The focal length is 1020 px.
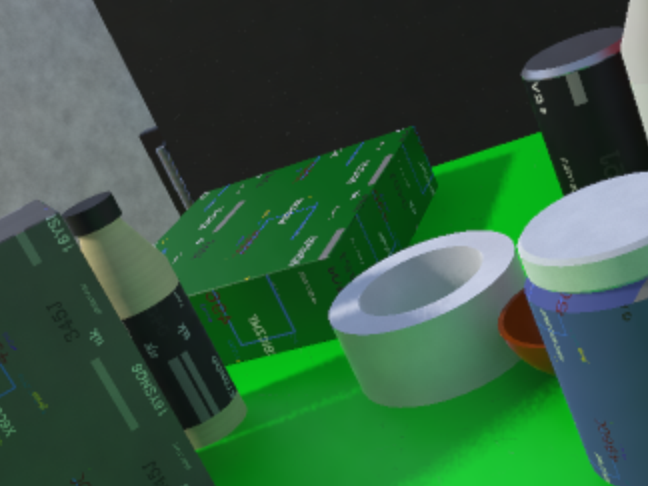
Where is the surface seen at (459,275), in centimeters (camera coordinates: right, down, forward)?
(8.1, 1.9, 60.8)

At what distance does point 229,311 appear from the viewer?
2.252 feet

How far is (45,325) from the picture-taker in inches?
19.80

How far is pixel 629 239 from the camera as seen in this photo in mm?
358

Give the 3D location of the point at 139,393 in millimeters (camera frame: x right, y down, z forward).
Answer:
(-94, 77, 526)

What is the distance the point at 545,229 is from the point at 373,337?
0.16m

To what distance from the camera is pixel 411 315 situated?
0.54 metres

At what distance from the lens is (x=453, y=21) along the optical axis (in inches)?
45.72

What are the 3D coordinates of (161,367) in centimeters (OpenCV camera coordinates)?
(-9.3, 7.2, 59.1)

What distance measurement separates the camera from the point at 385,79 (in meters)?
1.21

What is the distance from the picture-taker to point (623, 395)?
14.76 inches

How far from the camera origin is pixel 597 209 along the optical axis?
0.39 m

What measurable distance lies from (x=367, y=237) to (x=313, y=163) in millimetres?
189

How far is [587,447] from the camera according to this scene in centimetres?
41.3
